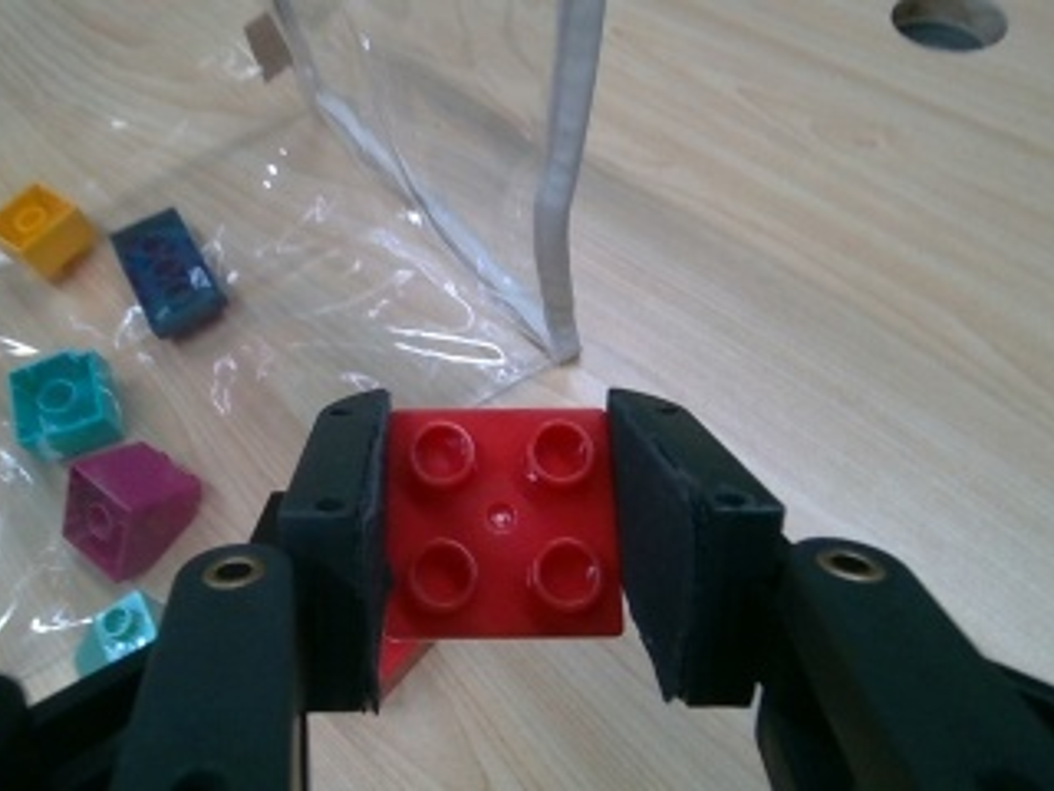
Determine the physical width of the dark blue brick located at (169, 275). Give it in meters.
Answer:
Just about 0.031m.
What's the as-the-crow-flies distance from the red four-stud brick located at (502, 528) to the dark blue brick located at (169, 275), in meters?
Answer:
0.241m or so.
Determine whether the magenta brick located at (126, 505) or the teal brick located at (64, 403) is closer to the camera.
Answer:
The magenta brick sits closer.
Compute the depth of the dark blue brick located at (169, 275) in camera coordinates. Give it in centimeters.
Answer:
29.7cm.
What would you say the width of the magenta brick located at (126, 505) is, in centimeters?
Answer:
Somewhere near 4.0cm.
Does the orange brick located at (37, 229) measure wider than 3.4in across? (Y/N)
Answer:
N
